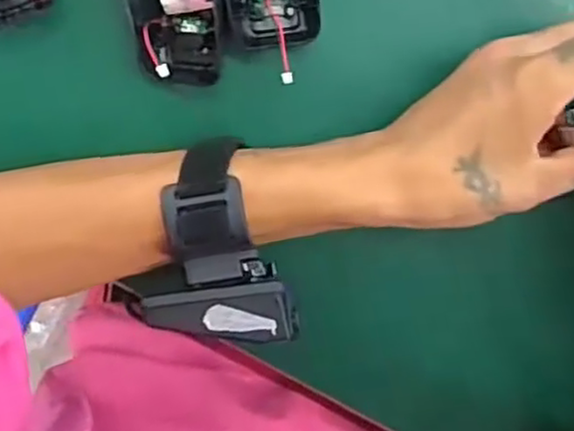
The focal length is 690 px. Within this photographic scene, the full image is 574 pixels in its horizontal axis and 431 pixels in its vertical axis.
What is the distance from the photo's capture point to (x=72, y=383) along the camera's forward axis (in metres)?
0.471

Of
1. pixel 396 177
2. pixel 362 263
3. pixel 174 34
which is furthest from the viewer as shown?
pixel 362 263

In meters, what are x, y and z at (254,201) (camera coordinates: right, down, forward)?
(-0.013, -0.007, 0.302)

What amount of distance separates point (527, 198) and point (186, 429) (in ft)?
0.861

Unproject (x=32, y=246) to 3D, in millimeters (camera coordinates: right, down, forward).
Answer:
(-109, 12, 310)

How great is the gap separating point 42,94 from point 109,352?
0.688 feet

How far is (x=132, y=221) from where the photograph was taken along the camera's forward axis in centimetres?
30.7

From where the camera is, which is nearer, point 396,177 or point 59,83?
point 396,177

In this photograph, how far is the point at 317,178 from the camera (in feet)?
0.993

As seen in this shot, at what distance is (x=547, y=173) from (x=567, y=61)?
58 mm

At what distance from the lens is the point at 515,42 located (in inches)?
11.72

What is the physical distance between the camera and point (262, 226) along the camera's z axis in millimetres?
307

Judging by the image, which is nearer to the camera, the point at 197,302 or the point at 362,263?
the point at 197,302

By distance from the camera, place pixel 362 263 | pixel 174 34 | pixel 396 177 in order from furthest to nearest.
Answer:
pixel 362 263 > pixel 174 34 > pixel 396 177

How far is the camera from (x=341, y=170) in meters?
0.303

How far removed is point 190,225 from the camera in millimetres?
300

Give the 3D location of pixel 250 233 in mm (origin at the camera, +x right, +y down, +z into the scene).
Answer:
(-16, 7, 307)

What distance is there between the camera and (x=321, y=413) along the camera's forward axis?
0.460m

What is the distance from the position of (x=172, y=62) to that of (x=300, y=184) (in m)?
0.093

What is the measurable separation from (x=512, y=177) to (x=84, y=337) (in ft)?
1.126

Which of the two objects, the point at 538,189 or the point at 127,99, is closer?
the point at 538,189

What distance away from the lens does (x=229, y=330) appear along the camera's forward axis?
0.323 meters

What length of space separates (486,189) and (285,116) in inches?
4.46
